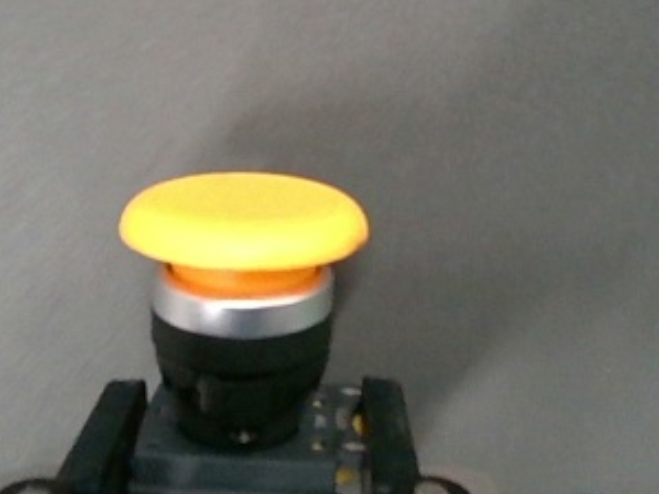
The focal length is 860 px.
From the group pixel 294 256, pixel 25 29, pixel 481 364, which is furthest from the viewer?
pixel 481 364

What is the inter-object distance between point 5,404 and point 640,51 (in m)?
0.148

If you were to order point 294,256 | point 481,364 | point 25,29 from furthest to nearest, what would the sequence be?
point 481,364 > point 25,29 > point 294,256

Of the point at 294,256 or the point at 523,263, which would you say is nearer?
the point at 294,256

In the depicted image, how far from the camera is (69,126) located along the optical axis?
0.540ft

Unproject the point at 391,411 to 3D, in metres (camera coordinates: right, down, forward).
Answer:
(0.010, 0.028, 0.151)

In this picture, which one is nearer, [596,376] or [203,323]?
[203,323]

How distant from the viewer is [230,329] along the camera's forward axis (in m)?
0.128

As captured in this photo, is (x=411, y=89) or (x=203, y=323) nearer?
(x=203, y=323)

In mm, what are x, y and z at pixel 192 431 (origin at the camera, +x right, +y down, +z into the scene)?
(-22, 28, 137)

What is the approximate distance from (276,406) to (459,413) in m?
0.063

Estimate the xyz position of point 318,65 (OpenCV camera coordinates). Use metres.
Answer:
(-0.002, -0.035, 0.163)

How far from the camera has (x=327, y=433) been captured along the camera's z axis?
5.65 inches

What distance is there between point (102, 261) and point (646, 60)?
11.5cm

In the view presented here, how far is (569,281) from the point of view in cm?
17.9

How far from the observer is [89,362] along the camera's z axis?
7.05 inches

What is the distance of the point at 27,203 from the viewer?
169mm

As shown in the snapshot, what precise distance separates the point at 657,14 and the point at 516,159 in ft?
0.128

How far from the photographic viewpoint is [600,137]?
0.560ft

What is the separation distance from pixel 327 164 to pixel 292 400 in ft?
0.169

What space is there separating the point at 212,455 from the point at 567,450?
0.291ft

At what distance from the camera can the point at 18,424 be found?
182 millimetres

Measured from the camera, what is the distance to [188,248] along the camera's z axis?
0.405 ft
